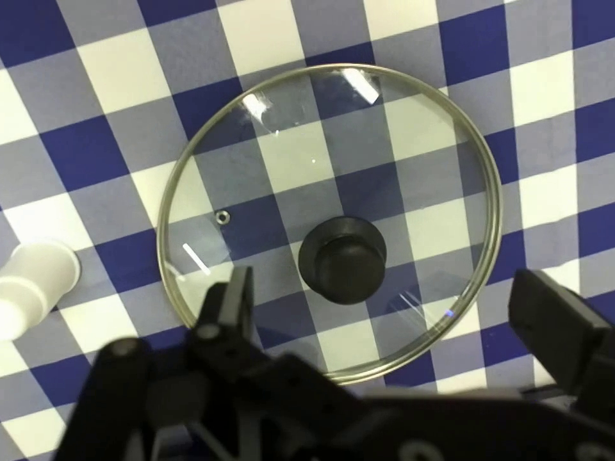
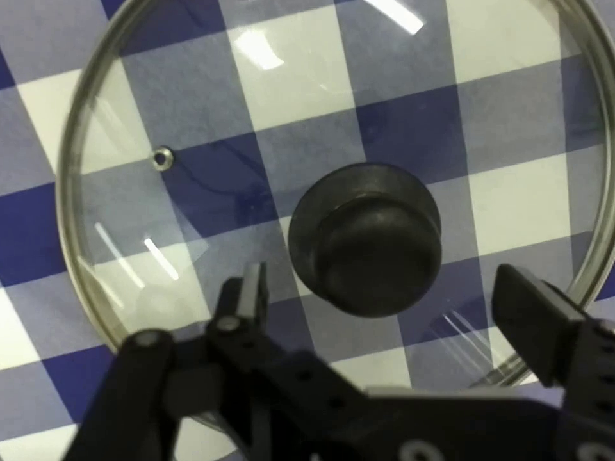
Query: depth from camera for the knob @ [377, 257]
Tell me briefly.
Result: Approximately 16.0 cm.
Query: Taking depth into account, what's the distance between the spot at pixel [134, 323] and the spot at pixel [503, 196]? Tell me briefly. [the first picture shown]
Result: 29.4 cm
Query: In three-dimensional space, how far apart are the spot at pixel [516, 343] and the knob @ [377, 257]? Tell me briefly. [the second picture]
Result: Looks like 5.1 cm.
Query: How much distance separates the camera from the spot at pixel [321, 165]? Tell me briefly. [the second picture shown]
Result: 20.7 cm, roughly.
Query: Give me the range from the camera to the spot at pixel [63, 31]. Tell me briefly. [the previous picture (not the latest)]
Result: Somewhere near 27.4 cm.
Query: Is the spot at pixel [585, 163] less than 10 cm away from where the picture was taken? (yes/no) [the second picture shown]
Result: no
